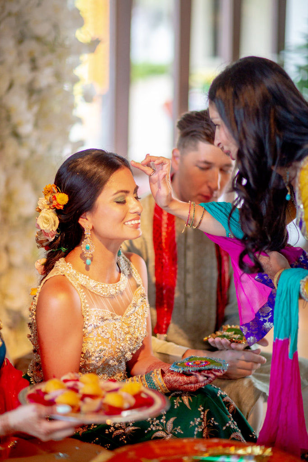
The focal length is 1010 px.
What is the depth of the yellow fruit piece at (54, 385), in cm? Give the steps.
Edges: (42, 390), (65, 385)
True size ≈ 3.9 cm
Size in the image = sqrt((65 - 42)^2 + (390 - 385)^2) = 24 px
Depth = focal length * true size / size in the image = 1010 * 3.9 / 24 = 164.1 cm
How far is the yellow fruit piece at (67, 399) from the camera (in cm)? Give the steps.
Edges: (55, 399), (79, 404)
True size ≈ 4.1 cm
Size in the image = sqrt((79 - 55)^2 + (404 - 399)^2) = 25 px
Depth = focal length * true size / size in the image = 1010 * 4.1 / 25 = 165.6 cm
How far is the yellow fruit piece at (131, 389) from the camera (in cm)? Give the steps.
Edges: (119, 389), (141, 389)
True size ≈ 3.7 cm
Size in the image = 141 - 119 = 22 px
Depth = focal length * true size / size in the image = 1010 * 3.7 / 22 = 169.9 cm
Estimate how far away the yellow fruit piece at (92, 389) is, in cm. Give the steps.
Edges: (79, 390), (103, 394)
True size ≈ 4.0 cm
Size in the image = sqrt((103 - 79)^2 + (394 - 390)^2) = 24 px
Depth = focal length * true size / size in the image = 1010 * 4.0 / 24 = 168.3 cm
